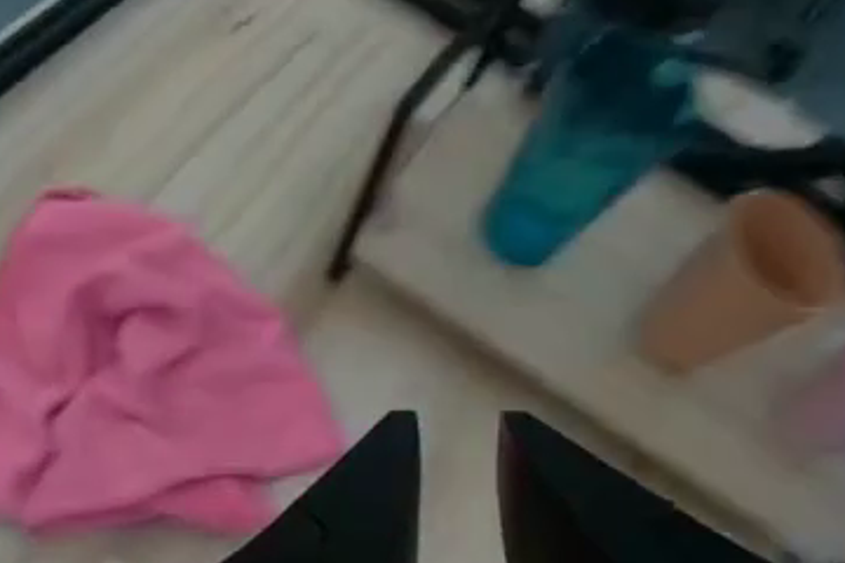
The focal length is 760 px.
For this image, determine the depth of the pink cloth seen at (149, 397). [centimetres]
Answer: ~43.6 centimetres
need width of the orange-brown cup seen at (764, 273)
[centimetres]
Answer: ~7.1 centimetres
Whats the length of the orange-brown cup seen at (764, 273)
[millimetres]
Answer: ~129 millimetres
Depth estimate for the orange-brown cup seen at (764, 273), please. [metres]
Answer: ~0.479 metres
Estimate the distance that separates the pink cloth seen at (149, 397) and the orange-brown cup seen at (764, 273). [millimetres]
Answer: ~384 millimetres
